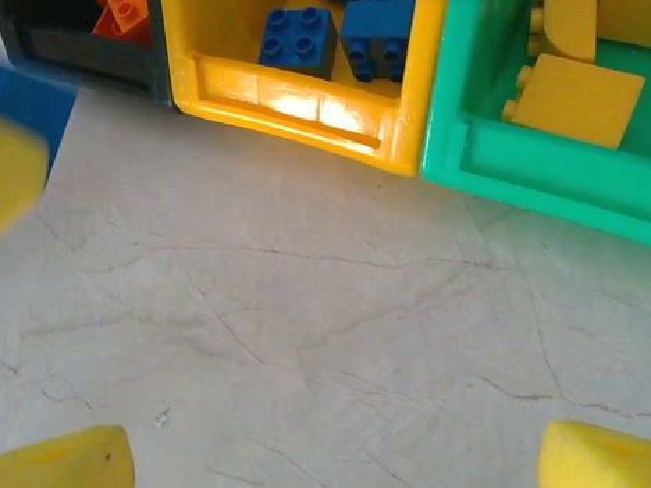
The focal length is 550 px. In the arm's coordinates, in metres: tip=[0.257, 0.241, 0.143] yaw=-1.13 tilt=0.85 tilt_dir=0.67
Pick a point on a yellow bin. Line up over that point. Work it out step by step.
Yellow bin: pixel (303, 106)
Where the gripper would land: (418, 451)
Offset right in the picture: about -0.033 m
Offset up in the picture: about 0.133 m
Picture right, in the arm's axes = (cos(yaw), sin(yaw)) = (cos(-1.13), sin(-1.13)) = (0.427, -0.904)
Picture up, in the arm's axes = (-sin(yaw), cos(yaw)) = (0.904, 0.427)
Move = offset right * picture right + offset up * picture up = -0.033 * (0.427, -0.904) + 0.133 * (0.904, 0.427) = (0.106, 0.087) m
Target = tip + move = (0.257, 0.241) + (0.106, 0.087) = (0.363, 0.328) m
Length of the move = sqrt(0.106^2 + 0.087^2) = 0.137 m
Already lined up (within 0.02 m)? 0.137 >= 0.02, so no
